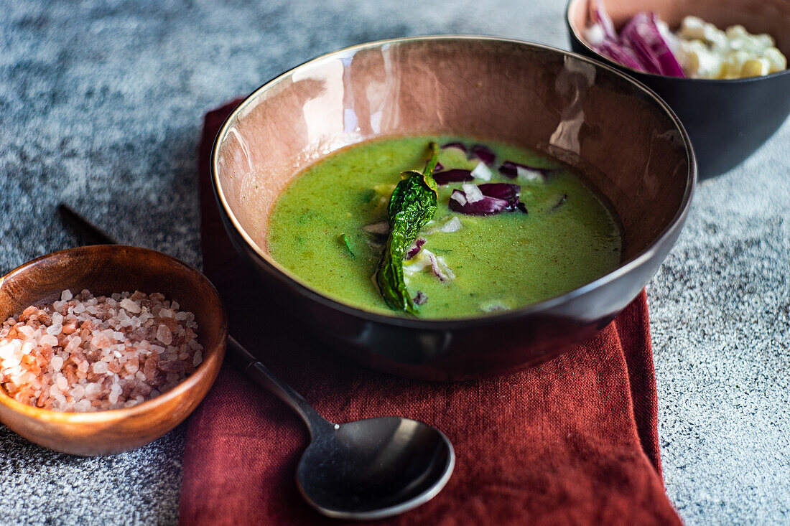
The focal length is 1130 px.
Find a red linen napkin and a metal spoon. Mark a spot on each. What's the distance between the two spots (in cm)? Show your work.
Red linen napkin: at (488, 423), depth: about 37.3 cm
Metal spoon: at (349, 447), depth: about 36.2 cm
Gap in the image plane: about 4.6 cm
Depth gap = 37.3 - 36.2 = 1.1 cm
Distance = sqrt(gap in the image plane^2 + depth gap^2) = sqrt(4.6^2 + 1.1^2) = 4.7 cm
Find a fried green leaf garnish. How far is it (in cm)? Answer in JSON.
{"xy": [406, 229], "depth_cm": 41.5}
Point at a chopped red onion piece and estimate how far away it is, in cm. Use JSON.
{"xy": [523, 171], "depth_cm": 46.2}
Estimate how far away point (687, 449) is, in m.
0.382
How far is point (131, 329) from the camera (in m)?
0.388
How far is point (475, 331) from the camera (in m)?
0.337
